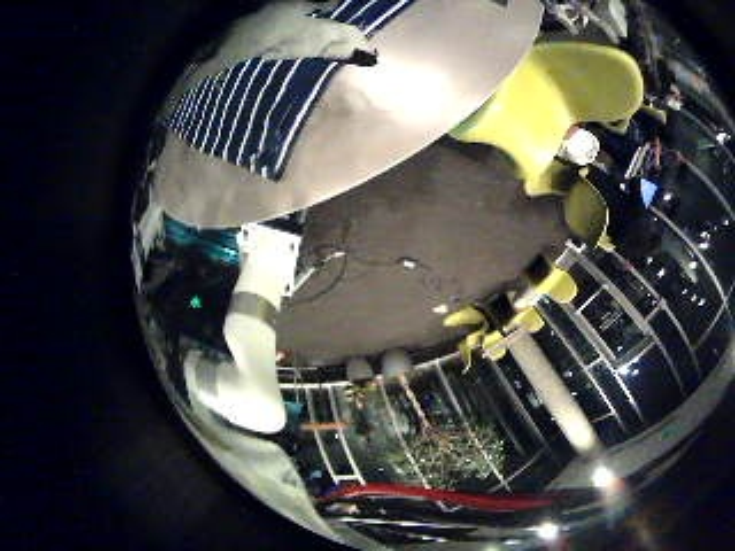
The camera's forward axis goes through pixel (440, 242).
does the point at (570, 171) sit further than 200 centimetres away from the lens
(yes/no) no
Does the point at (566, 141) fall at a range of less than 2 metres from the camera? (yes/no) yes
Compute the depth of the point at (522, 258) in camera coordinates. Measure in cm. 225.2 centimetres
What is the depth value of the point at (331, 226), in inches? 38.4 inches
